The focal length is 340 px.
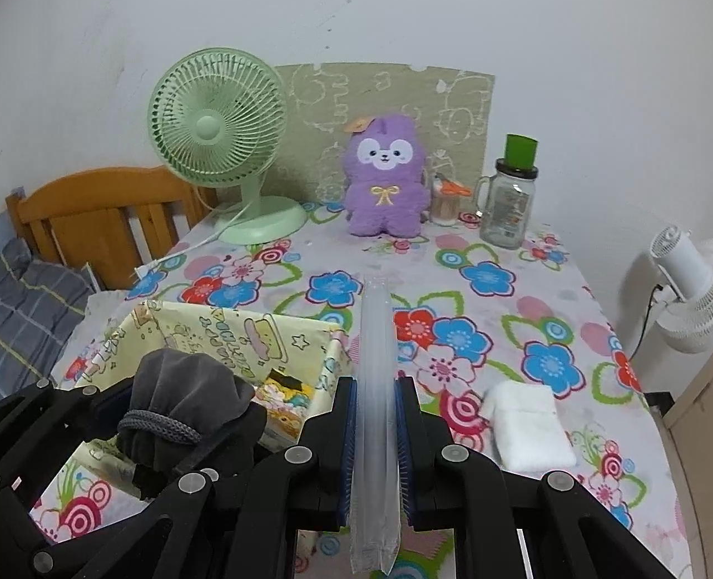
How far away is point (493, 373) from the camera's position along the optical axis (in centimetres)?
33.2

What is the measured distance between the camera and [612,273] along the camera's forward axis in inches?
26.83

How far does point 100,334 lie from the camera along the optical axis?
0.377 meters

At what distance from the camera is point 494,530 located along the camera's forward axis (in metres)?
0.049

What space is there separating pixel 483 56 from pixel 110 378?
0.702 meters

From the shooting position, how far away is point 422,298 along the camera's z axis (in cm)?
43.6

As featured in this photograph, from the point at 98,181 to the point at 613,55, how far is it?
120.4 cm

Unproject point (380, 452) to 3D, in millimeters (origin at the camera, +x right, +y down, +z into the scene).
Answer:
(7, 51, 99)

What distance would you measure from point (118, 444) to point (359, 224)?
499mm

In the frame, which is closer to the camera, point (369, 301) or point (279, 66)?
point (369, 301)

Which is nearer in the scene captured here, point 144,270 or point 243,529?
point 243,529

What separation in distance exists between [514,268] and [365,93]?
40.8 centimetres

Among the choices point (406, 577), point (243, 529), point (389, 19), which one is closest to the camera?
point (243, 529)

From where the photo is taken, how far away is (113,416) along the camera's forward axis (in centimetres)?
10.8

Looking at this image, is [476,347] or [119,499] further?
[476,347]

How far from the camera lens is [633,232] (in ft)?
2.001

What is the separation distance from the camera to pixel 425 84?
53.4 cm

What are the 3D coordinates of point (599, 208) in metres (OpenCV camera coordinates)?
(0.530, -0.184, 0.601)

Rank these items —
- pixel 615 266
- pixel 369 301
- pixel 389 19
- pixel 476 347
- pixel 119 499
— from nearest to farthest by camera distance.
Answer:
pixel 369 301 → pixel 119 499 → pixel 476 347 → pixel 389 19 → pixel 615 266

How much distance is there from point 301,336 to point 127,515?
233mm

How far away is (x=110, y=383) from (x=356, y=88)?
1.943ft

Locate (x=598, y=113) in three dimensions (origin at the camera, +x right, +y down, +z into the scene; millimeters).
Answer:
(472, -357, 485)

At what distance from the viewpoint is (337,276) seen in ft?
1.558
